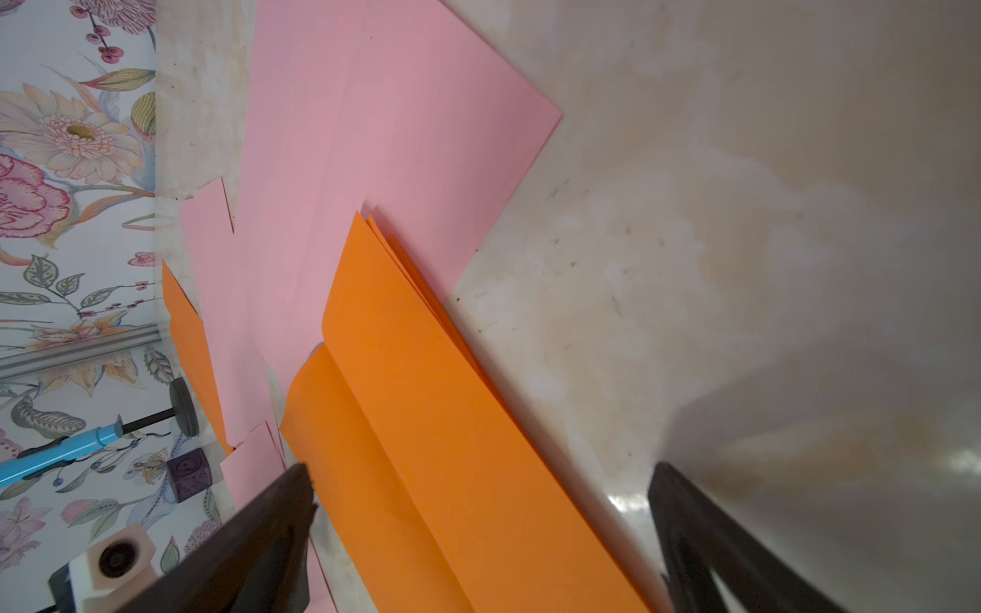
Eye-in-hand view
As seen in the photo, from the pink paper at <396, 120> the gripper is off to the right.
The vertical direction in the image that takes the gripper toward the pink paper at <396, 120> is up.
